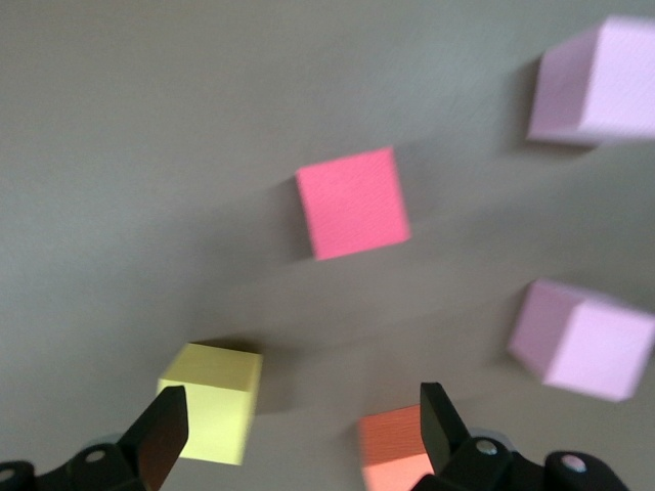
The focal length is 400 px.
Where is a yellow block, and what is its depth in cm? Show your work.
Pixel: (219, 377)
Edges: (196, 458), (214, 348)
Size in pixels = sqrt((214 - 196)^2 + (458 - 348)^2) = 111 px
Physical size ≈ 8.1 cm
Depth = focal length * physical size / size in pixels = 400 * 8.1 / 111 = 29.2 cm
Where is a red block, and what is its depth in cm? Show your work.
Pixel: (351, 194)
Edges: (306, 214), (401, 193)
Size in pixels = sqrt((401 - 306)^2 + (214 - 193)^2) = 97 px
Physical size ≈ 6.1 cm
Depth = focal length * physical size / size in pixels = 400 * 6.1 / 97 = 25.2 cm
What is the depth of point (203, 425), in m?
0.274
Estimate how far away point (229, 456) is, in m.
0.279
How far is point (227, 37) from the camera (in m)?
0.286
